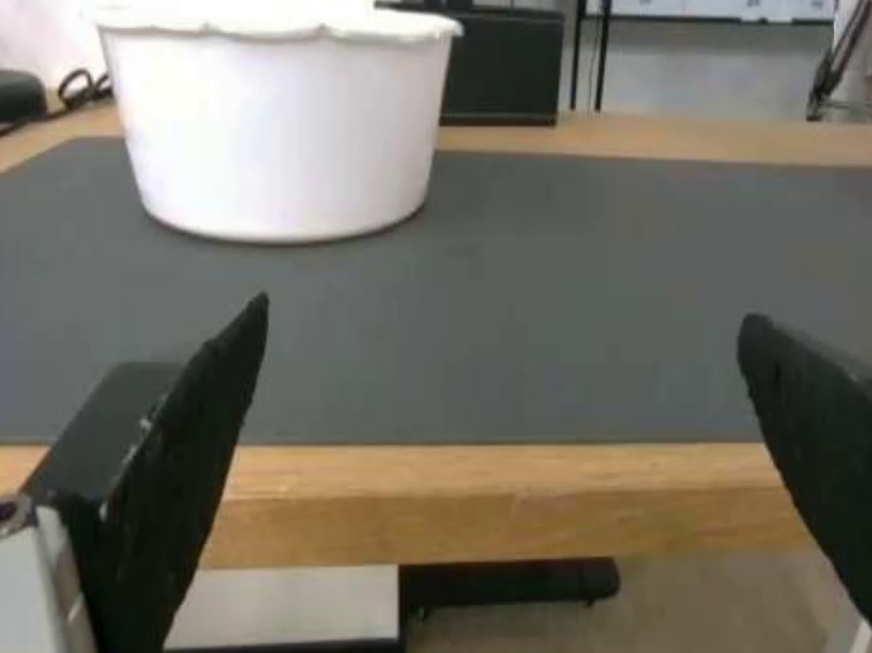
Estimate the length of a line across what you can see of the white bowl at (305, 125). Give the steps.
True size ≈ 18.6 cm
Edges: (123, 123), (435, 128)
Size in the image = sqrt((435 - 123)^2 + (128 - 123)^2) = 312 px
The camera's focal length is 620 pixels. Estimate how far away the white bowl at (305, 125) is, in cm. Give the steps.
Depth = focal length * true size / size in the image = 620 * 18.6 / 312 = 37.0 cm
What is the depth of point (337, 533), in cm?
21.1
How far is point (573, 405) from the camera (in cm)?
25.5
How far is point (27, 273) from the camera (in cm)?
32.1
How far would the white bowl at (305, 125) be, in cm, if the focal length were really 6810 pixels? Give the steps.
Depth = focal length * true size / size in the image = 6810 * 18.6 / 312 = 406.0 cm
